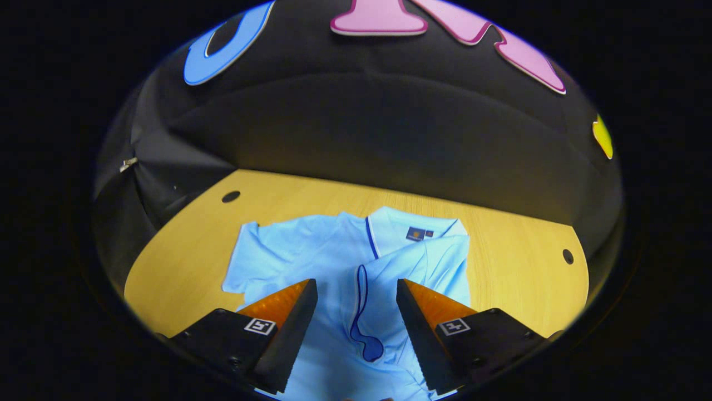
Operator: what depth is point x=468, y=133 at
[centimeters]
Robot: 20.3 centimeters
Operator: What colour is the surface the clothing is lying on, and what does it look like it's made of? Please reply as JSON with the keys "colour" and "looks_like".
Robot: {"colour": "light yellowish brown", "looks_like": "wood"}
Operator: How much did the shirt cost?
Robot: Can't tell from the photo.
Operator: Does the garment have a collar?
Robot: Yes, it has a collar.
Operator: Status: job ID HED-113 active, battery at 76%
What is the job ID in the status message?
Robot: HED-113
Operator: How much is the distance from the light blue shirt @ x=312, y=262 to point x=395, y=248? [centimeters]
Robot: 11.3 centimeters
